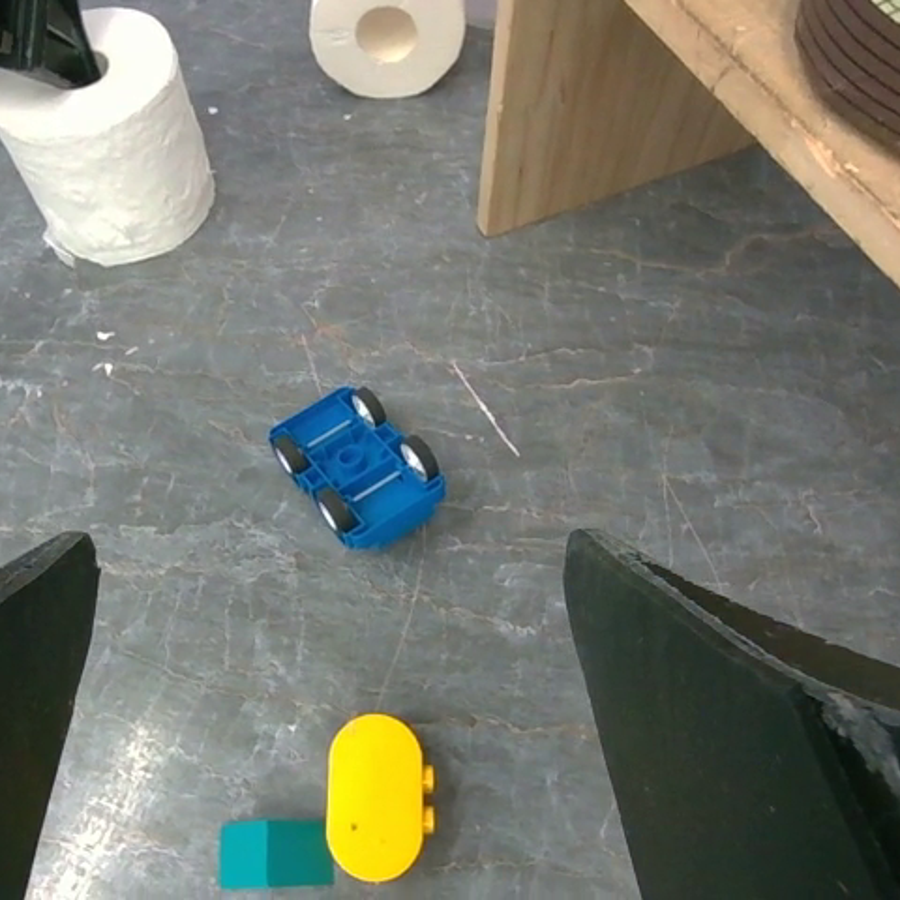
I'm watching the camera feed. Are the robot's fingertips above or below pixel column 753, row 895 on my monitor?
Above.

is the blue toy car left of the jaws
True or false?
False.

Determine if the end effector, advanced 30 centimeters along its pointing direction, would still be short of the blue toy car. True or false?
False.

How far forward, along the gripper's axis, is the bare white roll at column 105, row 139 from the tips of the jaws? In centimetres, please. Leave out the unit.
32.7

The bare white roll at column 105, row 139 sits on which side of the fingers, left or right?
left

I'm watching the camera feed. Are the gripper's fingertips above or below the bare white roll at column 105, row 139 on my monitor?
Below.

